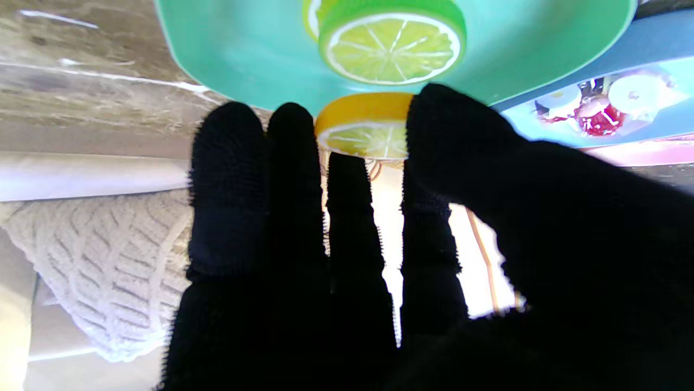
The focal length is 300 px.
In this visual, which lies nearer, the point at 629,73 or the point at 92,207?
the point at 629,73

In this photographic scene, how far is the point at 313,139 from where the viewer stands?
0.376ft

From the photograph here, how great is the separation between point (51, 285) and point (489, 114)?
1.239 ft

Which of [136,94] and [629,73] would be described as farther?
[136,94]

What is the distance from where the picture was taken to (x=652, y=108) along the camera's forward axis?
15.9 centimetres

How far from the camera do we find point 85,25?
0.124 meters

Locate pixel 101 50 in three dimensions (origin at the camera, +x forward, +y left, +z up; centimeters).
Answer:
(14.3, 12.2, 7.0)

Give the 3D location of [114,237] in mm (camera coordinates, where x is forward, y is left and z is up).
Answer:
(285, 227, -44)

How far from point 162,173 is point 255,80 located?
0.215m

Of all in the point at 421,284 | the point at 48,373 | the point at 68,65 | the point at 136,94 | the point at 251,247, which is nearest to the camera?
the point at 251,247

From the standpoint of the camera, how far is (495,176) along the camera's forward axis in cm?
6.2

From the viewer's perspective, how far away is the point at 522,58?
0.120 metres

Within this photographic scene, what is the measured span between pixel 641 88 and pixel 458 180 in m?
0.145

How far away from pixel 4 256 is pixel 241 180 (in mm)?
346

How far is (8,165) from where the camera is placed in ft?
0.820

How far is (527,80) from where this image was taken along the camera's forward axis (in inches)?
4.84

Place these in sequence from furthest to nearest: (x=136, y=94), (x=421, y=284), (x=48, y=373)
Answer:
(x=48, y=373) → (x=136, y=94) → (x=421, y=284)

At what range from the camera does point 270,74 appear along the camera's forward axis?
0.468 feet

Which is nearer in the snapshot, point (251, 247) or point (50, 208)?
point (251, 247)

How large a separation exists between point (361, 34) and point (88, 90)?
198 mm

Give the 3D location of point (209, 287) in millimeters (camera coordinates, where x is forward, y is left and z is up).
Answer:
(77, 36, -25)

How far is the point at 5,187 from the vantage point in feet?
0.824
